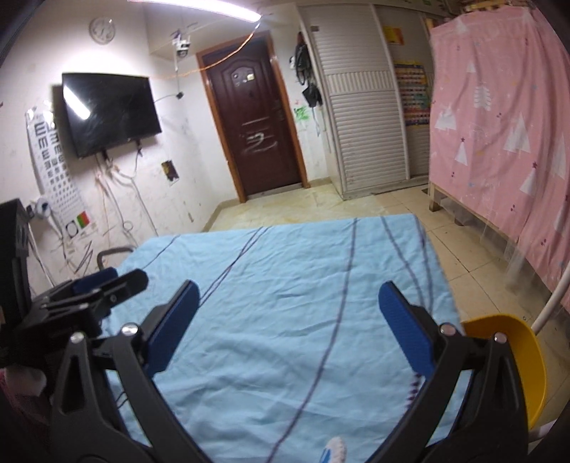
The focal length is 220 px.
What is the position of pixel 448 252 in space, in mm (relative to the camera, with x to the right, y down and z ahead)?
(1044, 183, 1151)

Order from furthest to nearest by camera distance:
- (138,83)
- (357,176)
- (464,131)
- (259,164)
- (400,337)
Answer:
(259,164) → (357,176) → (138,83) → (464,131) → (400,337)

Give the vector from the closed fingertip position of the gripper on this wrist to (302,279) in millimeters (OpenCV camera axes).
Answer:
(15, 28, 123)

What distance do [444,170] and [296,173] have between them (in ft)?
5.935

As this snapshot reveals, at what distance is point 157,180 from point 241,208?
4.021 ft

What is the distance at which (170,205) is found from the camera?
170.2cm

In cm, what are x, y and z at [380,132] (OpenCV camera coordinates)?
(87.7, -88.2, 184.2)

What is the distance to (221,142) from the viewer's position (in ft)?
8.015

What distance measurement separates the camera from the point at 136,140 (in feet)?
4.211

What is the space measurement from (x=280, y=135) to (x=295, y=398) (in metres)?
2.688

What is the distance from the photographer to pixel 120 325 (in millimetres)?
223

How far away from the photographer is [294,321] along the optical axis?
20.1cm

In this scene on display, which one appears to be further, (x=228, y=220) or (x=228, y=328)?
(x=228, y=220)

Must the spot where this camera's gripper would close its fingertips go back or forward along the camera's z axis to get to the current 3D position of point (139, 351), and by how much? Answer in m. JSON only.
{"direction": "back", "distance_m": 0.073}

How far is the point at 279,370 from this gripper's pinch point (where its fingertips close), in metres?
0.089

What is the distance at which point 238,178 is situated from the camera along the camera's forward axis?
2.681m

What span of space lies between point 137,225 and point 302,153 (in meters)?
1.986

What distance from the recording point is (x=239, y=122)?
2432 millimetres

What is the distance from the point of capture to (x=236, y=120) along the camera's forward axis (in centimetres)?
241.3

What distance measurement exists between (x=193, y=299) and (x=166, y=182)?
191.4 centimetres

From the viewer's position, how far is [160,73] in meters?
1.574

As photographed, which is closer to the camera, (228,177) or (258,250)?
(258,250)

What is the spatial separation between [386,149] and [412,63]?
3.369ft

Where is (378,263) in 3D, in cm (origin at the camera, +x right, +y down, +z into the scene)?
(10.4, 4.5, 23.9)

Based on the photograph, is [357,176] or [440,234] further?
[357,176]

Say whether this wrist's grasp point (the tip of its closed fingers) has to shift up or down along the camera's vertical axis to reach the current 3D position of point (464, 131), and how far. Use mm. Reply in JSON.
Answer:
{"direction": "up", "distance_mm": 635}

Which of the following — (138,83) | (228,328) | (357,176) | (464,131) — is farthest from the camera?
(357,176)
